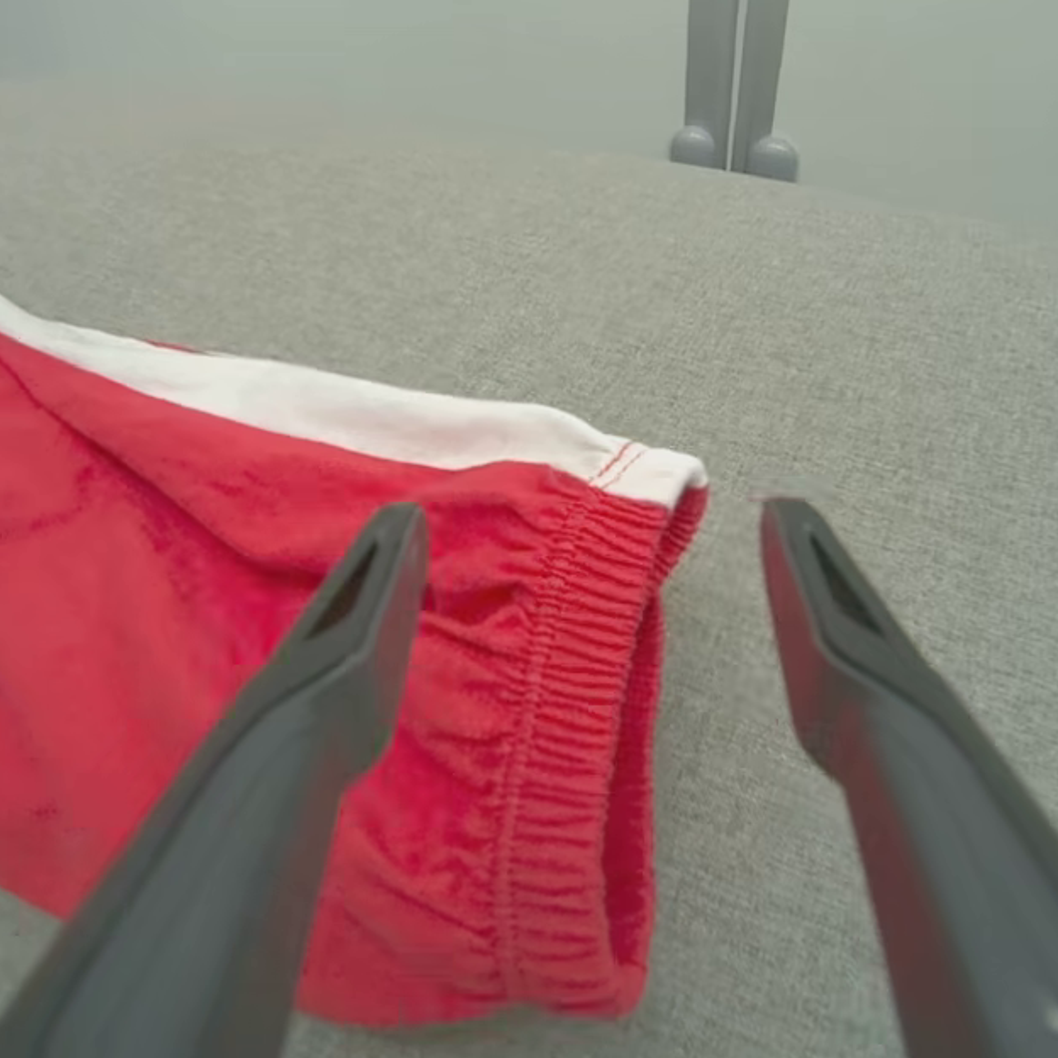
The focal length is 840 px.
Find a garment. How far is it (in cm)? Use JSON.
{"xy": [34, 595], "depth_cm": 19.7}
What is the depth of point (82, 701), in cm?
17.7
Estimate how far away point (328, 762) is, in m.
0.08
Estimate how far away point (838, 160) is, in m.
0.67
